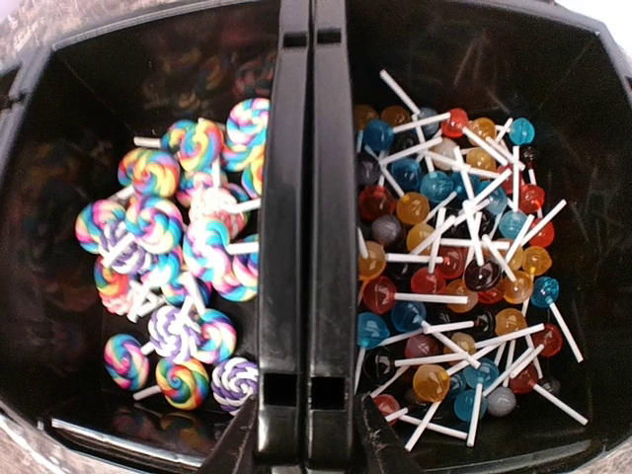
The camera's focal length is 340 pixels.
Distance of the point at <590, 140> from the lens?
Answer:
Roughly 99 mm
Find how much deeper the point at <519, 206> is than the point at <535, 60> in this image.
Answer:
Roughly 26 mm
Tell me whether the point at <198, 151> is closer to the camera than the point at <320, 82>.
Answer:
No
